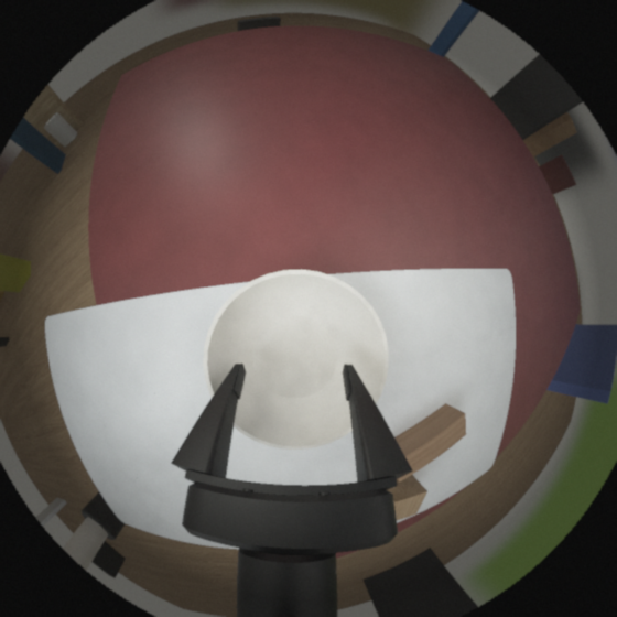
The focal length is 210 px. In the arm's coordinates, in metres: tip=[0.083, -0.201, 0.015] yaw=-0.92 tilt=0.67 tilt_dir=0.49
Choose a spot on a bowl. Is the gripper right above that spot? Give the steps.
Bowl: pixel (295, 356)
Going straight down, the gripper lands at: (291, 360)
Gap right in the image ≈ 0.004 m
Gap up in the image ≈ 0.004 m
Image right, in the arm's axes = (cos(yaw), sin(yaw)) = (cos(-0.92), sin(-0.92)) = (0.606, -0.796)
Image up, in the arm's axes = (-sin(yaw), cos(yaw)) = (0.796, 0.606)
Move = gap right × image right + gap up × image up = 0.004 × (0.606, -0.796) + 0.004 × (0.796, 0.606) = (0.006, -0.001) m
New position = tip + move = (0.083, -0.201) + (0.006, -0.001) = (0.089, -0.202) m
Distance to move = √(0.006² + (-0.001)²) = 0.006 m
Lined up (within 0.02 m)? 0.006 < 0.02, so yes
